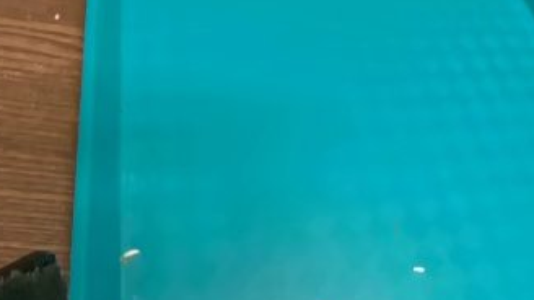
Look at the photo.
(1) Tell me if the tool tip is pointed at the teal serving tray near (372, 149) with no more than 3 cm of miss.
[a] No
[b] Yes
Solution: [a]
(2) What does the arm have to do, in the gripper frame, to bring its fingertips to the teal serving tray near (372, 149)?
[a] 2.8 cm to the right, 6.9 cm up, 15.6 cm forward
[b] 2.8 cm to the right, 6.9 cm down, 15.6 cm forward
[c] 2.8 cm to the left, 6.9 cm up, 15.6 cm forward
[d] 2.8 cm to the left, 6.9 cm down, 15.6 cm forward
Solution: [b]
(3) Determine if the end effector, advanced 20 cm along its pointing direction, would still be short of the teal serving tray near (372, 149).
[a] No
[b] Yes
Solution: [a]
